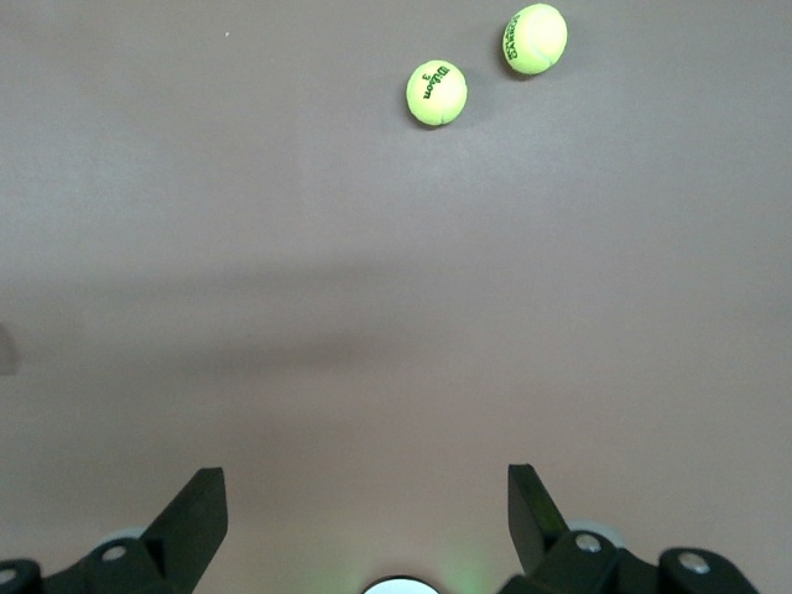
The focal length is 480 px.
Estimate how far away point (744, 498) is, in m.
0.68
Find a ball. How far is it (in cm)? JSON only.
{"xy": [436, 87], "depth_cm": 51.7}
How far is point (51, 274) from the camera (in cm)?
63.0
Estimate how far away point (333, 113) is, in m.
0.58
